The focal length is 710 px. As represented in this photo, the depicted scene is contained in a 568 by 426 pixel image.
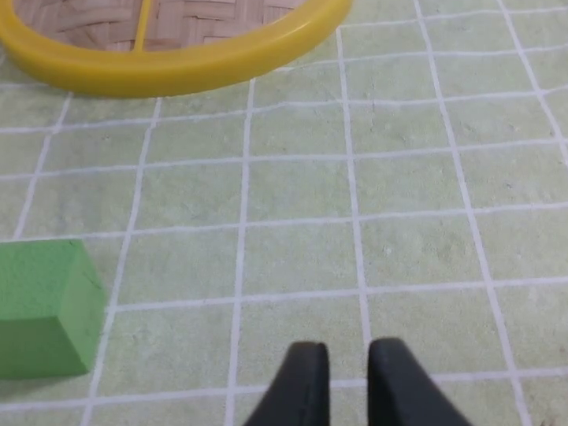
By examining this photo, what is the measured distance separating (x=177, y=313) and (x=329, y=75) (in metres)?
0.16

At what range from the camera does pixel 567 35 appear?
0.39m

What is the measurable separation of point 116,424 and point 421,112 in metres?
0.20

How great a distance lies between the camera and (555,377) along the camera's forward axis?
0.780 ft

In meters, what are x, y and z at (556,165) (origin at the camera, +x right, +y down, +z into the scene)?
(0.121, -0.021, 0.312)

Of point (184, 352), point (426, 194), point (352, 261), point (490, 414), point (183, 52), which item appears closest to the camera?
point (490, 414)

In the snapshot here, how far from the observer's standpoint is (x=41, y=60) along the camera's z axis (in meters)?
0.39

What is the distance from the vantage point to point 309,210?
30.7cm

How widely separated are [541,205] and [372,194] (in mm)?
71

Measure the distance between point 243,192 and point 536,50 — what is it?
0.18 meters

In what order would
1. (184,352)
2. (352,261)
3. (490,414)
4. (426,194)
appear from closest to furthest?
(490,414) < (184,352) < (352,261) < (426,194)

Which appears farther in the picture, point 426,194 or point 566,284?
point 426,194

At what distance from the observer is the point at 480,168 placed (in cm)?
31.6

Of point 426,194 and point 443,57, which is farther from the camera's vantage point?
point 443,57

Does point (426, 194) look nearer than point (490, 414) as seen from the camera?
No

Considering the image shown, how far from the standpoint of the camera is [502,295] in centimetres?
26.4

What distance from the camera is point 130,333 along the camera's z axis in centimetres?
26.9

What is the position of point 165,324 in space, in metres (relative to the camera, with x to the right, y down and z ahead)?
(-0.044, 0.042, 0.270)

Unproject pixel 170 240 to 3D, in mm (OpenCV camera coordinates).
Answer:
(-47, 12, 302)

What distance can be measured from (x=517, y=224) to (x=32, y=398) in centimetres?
19.5

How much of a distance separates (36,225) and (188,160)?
7.3 centimetres

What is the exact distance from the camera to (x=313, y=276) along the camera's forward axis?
0.918ft

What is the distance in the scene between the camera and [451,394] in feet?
0.78
